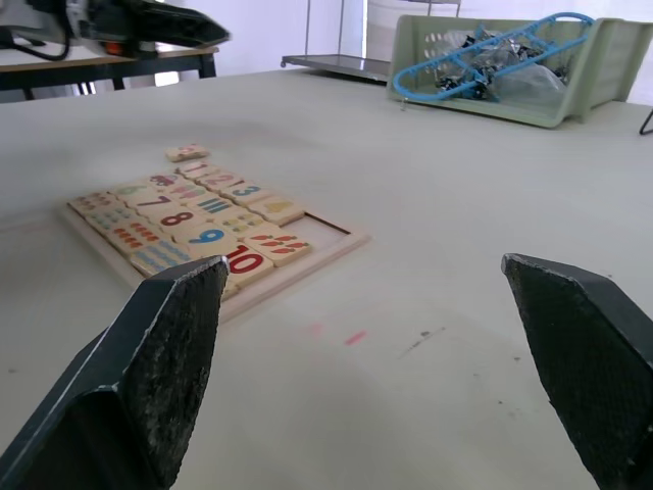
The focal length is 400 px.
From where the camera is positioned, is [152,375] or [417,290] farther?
[417,290]

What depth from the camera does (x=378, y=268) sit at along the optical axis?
0.737 feet

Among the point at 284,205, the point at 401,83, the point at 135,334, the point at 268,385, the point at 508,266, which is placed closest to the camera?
the point at 135,334

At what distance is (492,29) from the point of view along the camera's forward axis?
685 mm

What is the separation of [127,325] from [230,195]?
23.8 centimetres

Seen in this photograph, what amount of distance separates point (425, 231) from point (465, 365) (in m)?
0.113

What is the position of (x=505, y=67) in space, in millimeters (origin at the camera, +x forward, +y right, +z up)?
(543, 249, 240)

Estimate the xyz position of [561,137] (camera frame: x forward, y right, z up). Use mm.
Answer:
(425, 256, 113)

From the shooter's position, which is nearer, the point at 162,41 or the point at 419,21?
the point at 162,41

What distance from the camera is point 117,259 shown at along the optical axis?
9.08 inches

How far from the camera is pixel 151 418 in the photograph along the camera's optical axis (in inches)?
2.46

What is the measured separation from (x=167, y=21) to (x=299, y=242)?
0.232 metres

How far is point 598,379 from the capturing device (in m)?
0.068

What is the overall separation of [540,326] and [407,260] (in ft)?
0.475

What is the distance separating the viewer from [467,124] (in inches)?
18.58

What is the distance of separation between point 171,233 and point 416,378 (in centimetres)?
17.3

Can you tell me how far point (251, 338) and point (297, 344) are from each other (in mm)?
21

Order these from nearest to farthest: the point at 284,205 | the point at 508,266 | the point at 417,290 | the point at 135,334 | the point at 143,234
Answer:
the point at 135,334, the point at 508,266, the point at 417,290, the point at 143,234, the point at 284,205

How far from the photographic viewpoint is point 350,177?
0.339 meters

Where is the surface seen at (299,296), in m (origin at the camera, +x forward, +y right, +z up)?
(0.204, -0.013, -0.028)

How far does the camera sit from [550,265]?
84mm

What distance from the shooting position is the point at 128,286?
0.211 metres

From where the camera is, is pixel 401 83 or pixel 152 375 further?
pixel 401 83
